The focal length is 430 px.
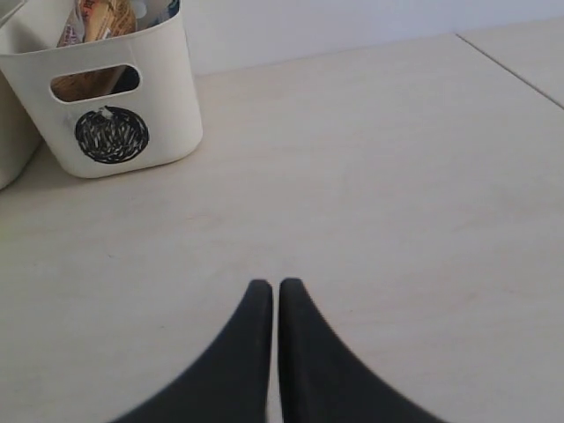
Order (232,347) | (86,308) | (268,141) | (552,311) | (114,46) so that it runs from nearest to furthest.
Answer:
1. (232,347)
2. (552,311)
3. (86,308)
4. (114,46)
5. (268,141)

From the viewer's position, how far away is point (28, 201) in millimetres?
450

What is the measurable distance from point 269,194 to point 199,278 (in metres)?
0.111

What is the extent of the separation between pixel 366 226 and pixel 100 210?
25.6 centimetres

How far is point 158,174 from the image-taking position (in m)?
0.463

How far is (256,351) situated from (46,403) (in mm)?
264

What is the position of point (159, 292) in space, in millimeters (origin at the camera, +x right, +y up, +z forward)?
(-93, -76, 337)

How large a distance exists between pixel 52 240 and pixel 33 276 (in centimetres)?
4.3

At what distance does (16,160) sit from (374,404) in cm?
52.4

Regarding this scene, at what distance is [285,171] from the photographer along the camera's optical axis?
1.450 ft

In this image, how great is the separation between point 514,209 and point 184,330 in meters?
0.281

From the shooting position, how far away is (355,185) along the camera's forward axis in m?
0.412

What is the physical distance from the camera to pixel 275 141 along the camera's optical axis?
489 millimetres

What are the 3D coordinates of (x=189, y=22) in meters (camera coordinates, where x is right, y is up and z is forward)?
(-0.125, 0.237, 0.606)

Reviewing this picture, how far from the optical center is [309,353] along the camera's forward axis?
0.080 m

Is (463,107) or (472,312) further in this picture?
(463,107)

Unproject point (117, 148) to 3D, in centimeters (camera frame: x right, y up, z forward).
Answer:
(-16.5, 4.5, 44.2)

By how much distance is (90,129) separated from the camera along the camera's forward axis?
0.423 metres

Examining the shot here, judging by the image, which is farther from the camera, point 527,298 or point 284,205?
point 284,205

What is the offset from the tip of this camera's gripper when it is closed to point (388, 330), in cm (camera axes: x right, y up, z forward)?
(7.2, -5.9, 16.9)

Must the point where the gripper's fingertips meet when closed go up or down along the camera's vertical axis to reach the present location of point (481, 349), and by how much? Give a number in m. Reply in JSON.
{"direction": "down", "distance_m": 0.065}

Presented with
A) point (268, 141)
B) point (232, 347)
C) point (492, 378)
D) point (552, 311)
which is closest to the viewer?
point (232, 347)

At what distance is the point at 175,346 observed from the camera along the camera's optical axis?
298 mm

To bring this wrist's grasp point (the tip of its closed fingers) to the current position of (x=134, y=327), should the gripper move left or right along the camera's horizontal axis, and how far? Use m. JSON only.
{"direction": "left", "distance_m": 0.104}

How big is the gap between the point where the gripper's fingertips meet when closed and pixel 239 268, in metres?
0.230

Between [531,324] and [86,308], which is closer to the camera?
[531,324]

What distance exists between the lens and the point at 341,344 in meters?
0.083
